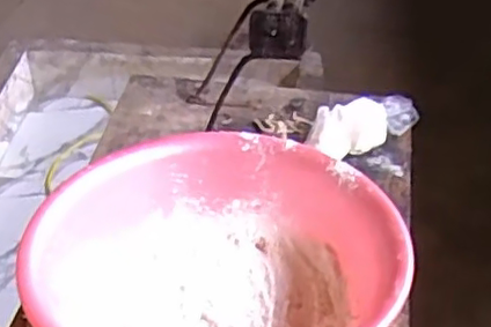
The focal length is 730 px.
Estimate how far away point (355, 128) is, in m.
1.043
